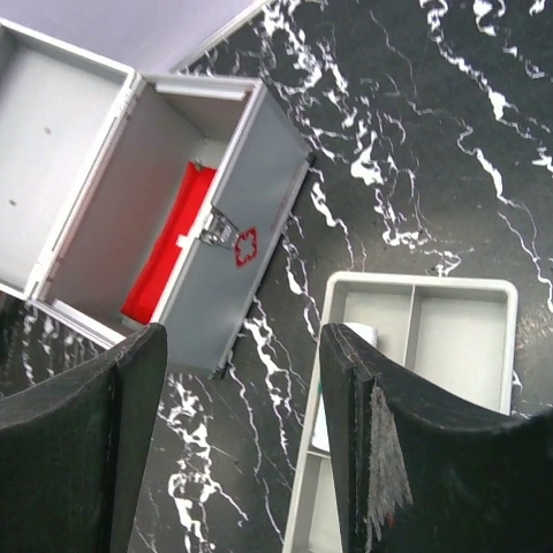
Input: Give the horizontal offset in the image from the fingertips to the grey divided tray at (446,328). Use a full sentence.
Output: The TCP must translate sideways to align with the grey divided tray at (446,328), by 6.0 in to the right.
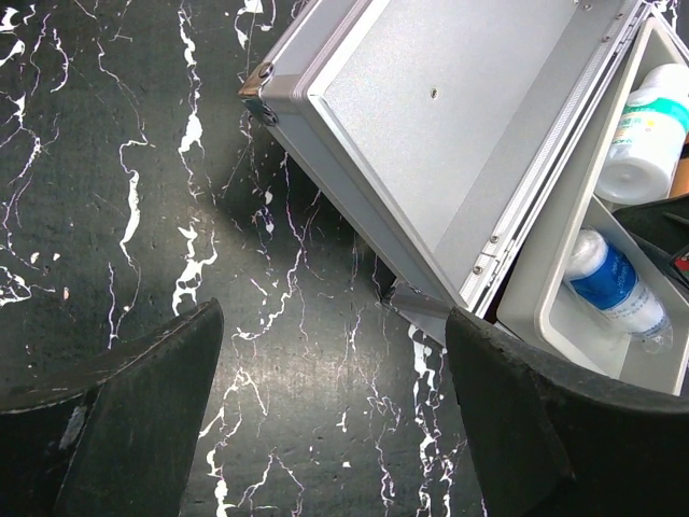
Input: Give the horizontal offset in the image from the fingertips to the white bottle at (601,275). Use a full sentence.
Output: The TCP must translate sideways to align with the white bottle at (601,275), by 6.3 in to the right.
